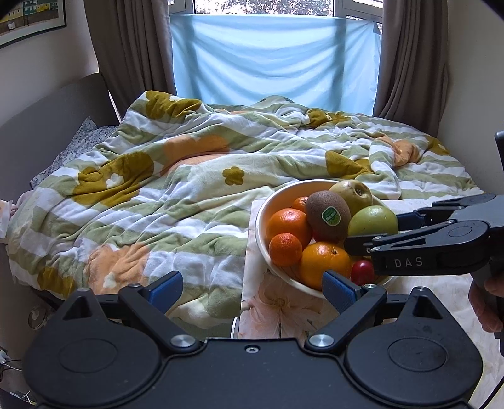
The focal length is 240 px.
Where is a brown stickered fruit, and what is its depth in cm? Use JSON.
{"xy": [328, 213], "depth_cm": 23.9}
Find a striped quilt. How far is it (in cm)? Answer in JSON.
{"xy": [160, 198], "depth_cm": 70.1}
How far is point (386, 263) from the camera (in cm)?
13.1
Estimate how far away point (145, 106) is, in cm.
85.3
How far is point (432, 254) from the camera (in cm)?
10.1
